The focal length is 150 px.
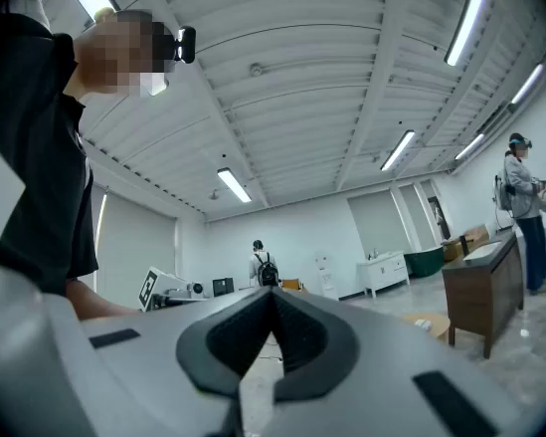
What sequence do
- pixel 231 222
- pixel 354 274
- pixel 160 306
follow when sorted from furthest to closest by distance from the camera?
1. pixel 231 222
2. pixel 354 274
3. pixel 160 306

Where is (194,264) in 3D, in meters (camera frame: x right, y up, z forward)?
(-1.910, -1.123, 3.337)

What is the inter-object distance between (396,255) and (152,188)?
17.239 ft

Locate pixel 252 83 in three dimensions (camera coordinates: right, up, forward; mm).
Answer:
(-218, 1392, 1208)

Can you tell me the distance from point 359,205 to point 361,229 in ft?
2.230

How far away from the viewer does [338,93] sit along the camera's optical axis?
1404 millimetres

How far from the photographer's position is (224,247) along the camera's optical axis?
3977 mm

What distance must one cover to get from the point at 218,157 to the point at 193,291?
2356 millimetres

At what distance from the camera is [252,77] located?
1.144m

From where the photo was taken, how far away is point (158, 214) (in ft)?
8.961

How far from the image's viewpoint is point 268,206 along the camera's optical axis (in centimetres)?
383.7

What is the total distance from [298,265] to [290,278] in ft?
1.223

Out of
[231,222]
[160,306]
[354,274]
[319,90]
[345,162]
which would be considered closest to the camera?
[160,306]

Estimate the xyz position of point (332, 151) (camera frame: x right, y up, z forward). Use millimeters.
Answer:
(1099, 1226, 2498)

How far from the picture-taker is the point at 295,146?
89.14 inches

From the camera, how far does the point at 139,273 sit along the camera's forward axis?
2.000 meters

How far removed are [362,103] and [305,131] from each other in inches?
35.87

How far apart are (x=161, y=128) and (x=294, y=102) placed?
167.4 centimetres

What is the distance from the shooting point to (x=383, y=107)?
157.8 cm

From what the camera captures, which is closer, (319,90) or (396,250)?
(319,90)

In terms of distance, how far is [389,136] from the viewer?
2183 millimetres

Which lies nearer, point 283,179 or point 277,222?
point 283,179

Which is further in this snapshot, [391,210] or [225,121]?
[391,210]
